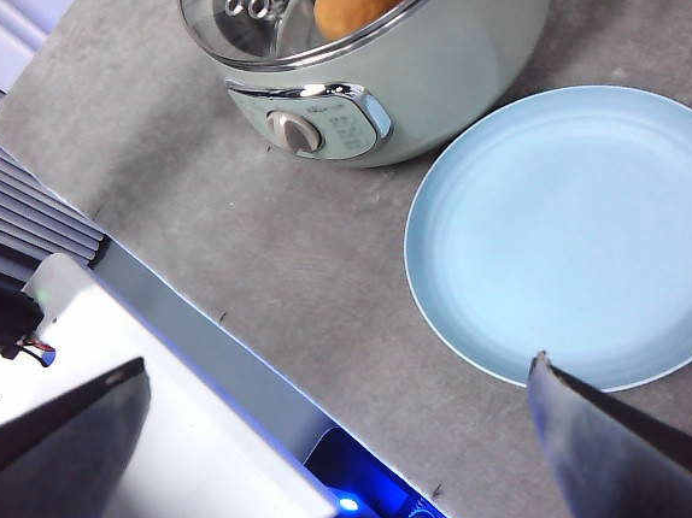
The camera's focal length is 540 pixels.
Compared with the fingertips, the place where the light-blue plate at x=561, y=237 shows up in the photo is higher.
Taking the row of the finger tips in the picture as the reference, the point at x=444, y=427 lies below it.
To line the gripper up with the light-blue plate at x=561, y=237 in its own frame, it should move 0.141 m right and 0.036 m down.
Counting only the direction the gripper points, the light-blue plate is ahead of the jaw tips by 0.216 m.
